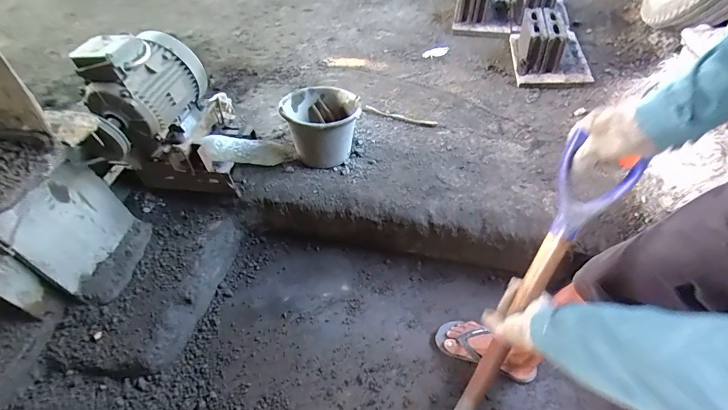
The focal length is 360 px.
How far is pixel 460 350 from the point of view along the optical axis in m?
0.973

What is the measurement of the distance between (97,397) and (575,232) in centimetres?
111.8

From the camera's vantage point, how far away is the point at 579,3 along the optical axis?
1891 mm

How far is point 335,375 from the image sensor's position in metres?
0.976

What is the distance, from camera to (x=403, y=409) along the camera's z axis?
92.7cm

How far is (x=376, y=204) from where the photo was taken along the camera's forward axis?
3.613 feet

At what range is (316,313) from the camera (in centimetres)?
109.0

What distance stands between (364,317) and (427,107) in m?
0.878

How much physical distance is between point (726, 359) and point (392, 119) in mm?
1274

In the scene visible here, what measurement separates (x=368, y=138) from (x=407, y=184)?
0.925ft

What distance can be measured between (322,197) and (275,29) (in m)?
1.241

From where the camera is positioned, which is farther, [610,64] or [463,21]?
[463,21]

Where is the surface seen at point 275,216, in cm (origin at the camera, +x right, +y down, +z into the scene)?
(-28.2, 3.5, 114.3)

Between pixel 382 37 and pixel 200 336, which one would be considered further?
pixel 382 37

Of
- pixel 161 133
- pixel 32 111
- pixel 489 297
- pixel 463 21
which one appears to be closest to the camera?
pixel 32 111

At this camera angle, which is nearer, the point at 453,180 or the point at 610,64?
the point at 453,180

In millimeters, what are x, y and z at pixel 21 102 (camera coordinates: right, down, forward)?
(-315, -94, 327)

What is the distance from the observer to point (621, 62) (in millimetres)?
1518

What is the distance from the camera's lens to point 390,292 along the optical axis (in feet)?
3.675

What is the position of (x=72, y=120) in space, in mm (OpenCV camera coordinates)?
(-338, -98, 413)

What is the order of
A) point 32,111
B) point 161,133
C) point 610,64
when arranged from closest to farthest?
point 32,111
point 161,133
point 610,64

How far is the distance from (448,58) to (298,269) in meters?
1.193

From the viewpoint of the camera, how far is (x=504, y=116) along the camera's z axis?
1.399 m
